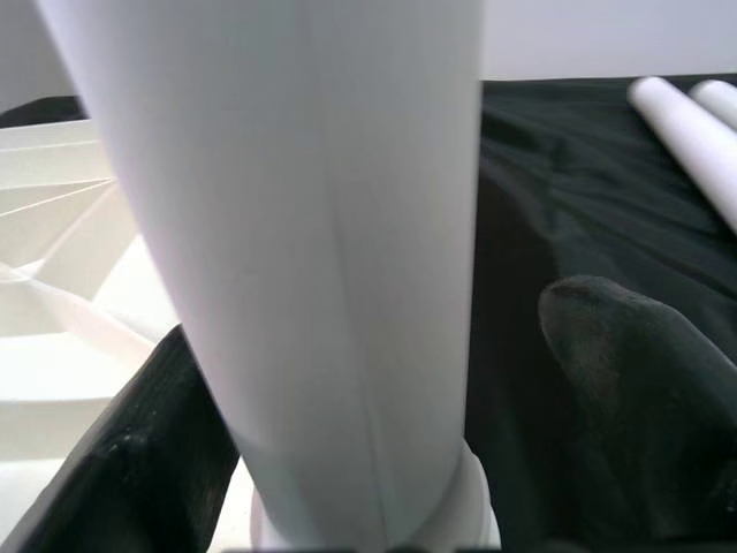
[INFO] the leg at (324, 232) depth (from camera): 5.1 cm
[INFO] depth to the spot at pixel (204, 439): 6.6 cm
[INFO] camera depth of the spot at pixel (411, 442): 6.6 cm
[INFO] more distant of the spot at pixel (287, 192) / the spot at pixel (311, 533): the spot at pixel (311, 533)
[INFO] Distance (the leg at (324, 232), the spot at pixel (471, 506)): 6.2 cm
